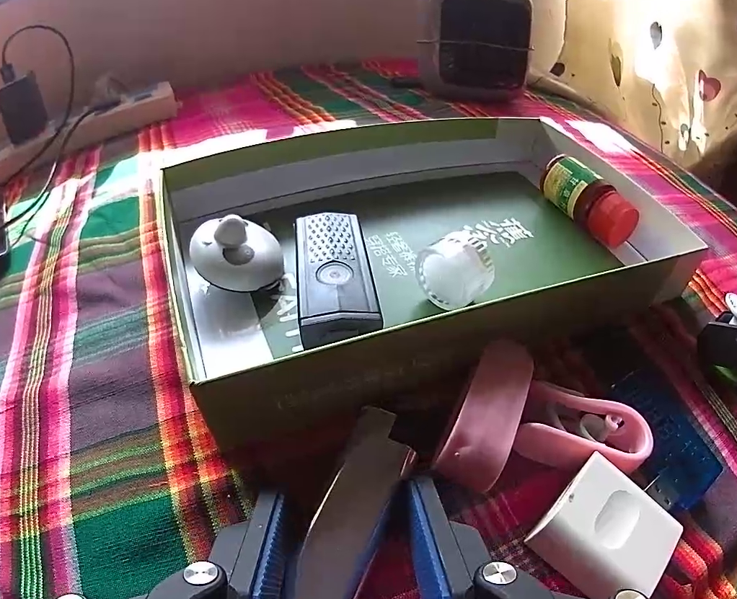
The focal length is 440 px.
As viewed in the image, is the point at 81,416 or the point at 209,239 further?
the point at 209,239

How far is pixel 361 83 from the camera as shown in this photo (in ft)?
1.48

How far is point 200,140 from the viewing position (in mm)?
320

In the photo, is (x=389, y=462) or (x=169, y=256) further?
(x=169, y=256)

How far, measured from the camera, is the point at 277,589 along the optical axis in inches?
3.19

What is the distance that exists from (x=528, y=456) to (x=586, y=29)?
0.68m

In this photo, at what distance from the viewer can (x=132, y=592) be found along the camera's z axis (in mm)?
93

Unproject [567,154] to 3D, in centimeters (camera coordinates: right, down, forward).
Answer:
(12.9, -9.9, 26.2)

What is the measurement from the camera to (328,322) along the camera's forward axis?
141mm

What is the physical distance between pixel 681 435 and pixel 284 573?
143mm

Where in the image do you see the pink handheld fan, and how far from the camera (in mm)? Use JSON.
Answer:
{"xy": [490, 419], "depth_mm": 119}

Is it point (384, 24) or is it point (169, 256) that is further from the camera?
point (384, 24)

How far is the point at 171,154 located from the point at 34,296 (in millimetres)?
158

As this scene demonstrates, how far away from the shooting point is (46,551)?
0.10m

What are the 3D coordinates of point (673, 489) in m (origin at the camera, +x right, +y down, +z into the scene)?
(0.106, 0.058, 0.115)

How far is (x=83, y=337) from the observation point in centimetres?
16.4

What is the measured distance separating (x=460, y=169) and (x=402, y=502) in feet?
0.71

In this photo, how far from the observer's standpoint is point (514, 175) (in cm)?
27.8
